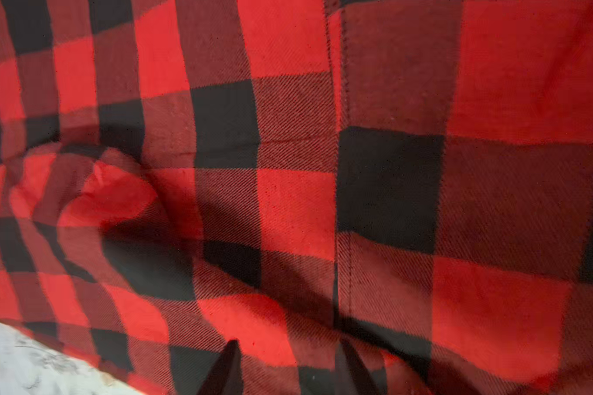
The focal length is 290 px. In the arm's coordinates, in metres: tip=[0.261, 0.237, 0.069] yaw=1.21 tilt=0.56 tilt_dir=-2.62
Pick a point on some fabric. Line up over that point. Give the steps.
Fabric: at (384, 142)
Spot straight below the gripper: (330, 296)
Gap right in the image: about 0.024 m
Gap up in the image: about 0.065 m
Image right, in the arm's axes = (cos(yaw), sin(yaw)) = (cos(1.21), sin(1.21)) = (0.353, 0.936)
Image up, in the arm's axes = (-sin(yaw), cos(yaw)) = (-0.936, 0.353)
Move = gap right * image right + gap up * image up = 0.024 * (0.353, 0.936) + 0.065 * (-0.936, 0.353) = (-0.052, 0.045) m
New position = tip + move = (0.261, 0.237) + (-0.052, 0.045) = (0.209, 0.282) m
Distance to move = sqrt((-0.052)^2 + 0.045^2) = 0.069 m
Lined up before moving (within 0.02 m)? 0.069 >= 0.02, so no
